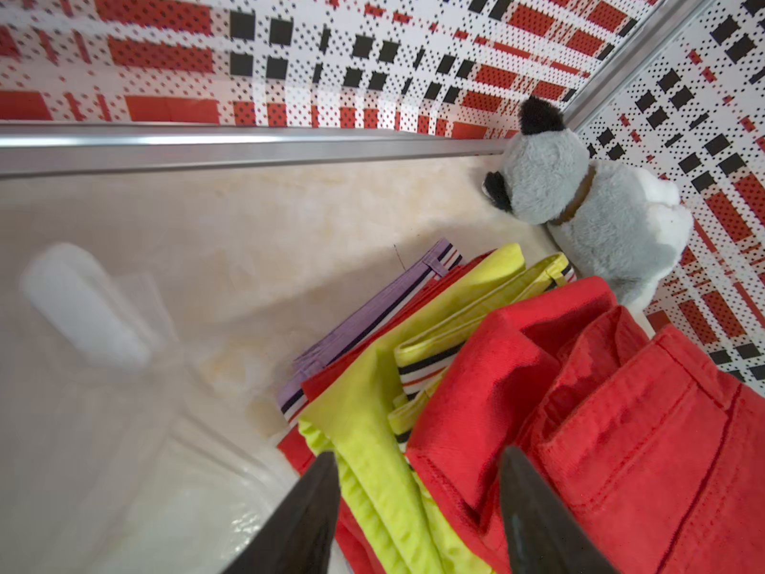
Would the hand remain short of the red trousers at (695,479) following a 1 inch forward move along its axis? Yes.
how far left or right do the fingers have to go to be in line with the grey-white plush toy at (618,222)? Right: 9.0 inches.
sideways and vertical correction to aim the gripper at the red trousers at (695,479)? Right: 5.6 inches, down: 2.7 inches.
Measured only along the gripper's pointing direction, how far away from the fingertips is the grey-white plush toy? 11.4 inches.
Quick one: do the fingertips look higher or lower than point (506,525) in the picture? Higher.
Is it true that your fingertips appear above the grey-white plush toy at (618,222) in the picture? No.
